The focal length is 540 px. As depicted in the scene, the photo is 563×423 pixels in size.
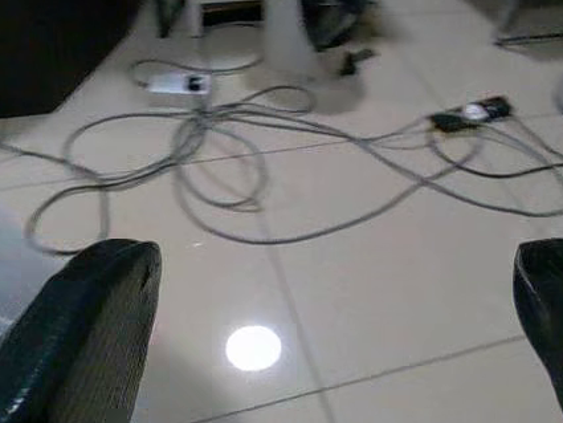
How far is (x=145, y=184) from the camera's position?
104.5cm

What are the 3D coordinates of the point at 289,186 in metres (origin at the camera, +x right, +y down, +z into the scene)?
(0.015, -0.049, 1.060)

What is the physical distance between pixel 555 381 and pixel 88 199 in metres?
1.007

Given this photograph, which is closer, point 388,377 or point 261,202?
point 388,377

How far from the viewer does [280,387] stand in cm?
80.9

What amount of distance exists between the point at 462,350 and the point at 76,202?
728mm

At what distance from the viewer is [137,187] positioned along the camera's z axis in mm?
1039

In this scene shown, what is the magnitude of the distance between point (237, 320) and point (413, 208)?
0.406 meters

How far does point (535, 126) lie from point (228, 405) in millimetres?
919

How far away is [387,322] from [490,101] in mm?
633

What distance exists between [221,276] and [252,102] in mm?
473

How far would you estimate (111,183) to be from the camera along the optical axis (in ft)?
3.420

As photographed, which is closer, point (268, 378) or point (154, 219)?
point (268, 378)

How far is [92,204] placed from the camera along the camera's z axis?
100.5cm

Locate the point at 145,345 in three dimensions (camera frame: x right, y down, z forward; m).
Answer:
(-0.025, 0.025, 0.099)

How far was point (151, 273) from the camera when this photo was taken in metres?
0.101

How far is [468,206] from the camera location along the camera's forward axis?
41.09 inches

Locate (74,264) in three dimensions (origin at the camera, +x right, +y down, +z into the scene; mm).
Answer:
(-32, 8, 84)

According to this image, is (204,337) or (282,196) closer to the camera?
(204,337)

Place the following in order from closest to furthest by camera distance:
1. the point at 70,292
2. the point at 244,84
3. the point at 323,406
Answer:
the point at 70,292
the point at 323,406
the point at 244,84

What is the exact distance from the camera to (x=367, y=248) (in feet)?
3.175

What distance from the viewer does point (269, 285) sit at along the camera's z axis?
2.996 feet

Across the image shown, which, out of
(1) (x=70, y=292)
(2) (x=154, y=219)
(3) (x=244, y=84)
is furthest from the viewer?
(3) (x=244, y=84)
